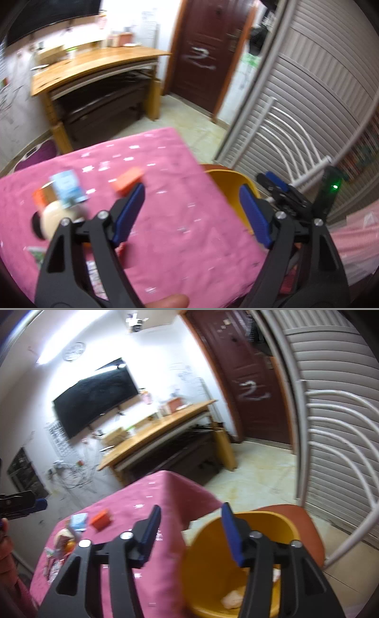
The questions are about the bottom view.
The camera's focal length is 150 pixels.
Report the depth value at the yellow bin seen at column 260, row 521.
(A) 96 millimetres
(B) 162 millimetres
(C) 271 millimetres
C

Report the depth value at the orange box seen at column 102, row 520.
(A) 253 millimetres
(B) 535 millimetres
A

Report the depth value at the red-brown chair seat seen at column 308, row 523.
(A) 727 millimetres
(B) 167 millimetres
(C) 1518 millimetres
(D) 348 millimetres
D

